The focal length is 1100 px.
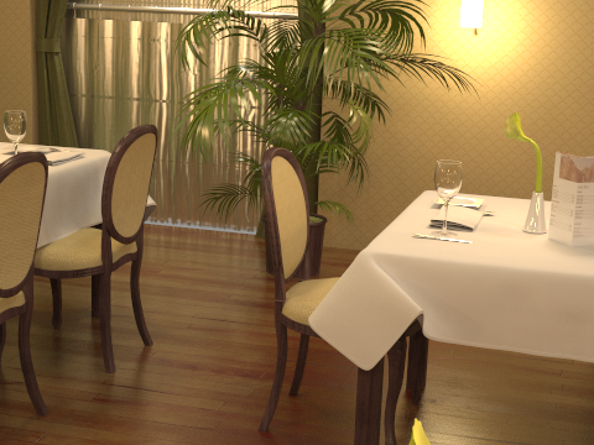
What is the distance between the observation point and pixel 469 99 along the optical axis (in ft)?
20.1

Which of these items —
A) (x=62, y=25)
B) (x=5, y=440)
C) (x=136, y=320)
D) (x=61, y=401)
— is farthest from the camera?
(x=62, y=25)

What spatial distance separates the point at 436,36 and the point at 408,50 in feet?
0.56

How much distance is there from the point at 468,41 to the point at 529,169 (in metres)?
0.79

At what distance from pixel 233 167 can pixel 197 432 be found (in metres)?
3.22

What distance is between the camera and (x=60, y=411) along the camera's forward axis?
3.87m

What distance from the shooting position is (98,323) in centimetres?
488

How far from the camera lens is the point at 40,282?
550 centimetres

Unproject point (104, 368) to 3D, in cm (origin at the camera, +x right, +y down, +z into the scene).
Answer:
(-76, 58, 431)

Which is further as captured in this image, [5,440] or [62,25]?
[62,25]

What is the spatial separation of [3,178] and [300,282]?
43.6 inches

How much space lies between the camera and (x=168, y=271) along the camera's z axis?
229 inches

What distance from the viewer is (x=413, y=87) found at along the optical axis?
6.20 metres

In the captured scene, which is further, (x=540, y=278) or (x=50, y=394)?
(x=50, y=394)

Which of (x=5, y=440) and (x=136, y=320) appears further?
(x=136, y=320)

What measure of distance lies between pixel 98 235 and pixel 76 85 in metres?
2.81

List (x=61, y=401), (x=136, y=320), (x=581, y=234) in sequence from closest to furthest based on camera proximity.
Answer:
(x=581, y=234)
(x=61, y=401)
(x=136, y=320)

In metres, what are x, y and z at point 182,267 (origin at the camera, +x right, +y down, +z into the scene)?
(-0.62, 0.24, 5.90)

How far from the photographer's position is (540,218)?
349 cm

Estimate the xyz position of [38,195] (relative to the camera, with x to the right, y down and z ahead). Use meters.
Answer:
(-0.86, -0.09, 3.64)

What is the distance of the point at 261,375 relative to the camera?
430 cm

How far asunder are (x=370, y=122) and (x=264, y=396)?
2.59 meters

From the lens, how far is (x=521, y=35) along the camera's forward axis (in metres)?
5.98
